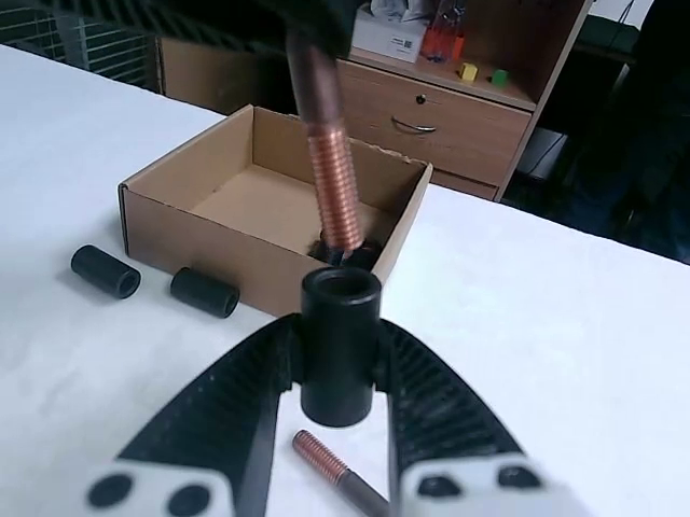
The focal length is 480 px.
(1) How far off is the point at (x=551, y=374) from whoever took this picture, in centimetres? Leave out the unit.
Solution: 30.1
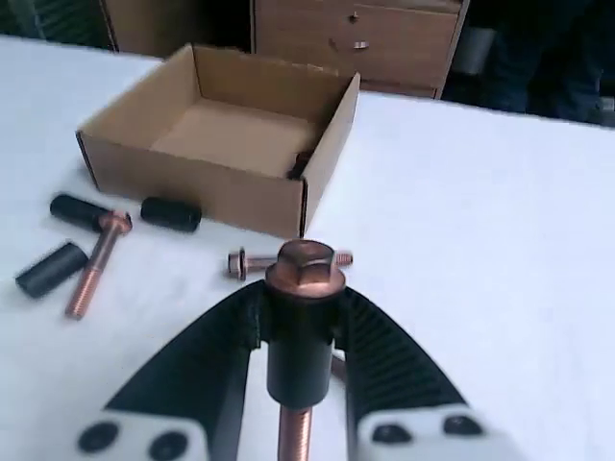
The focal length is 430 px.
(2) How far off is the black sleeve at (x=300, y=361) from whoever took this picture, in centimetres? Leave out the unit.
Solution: 12.8
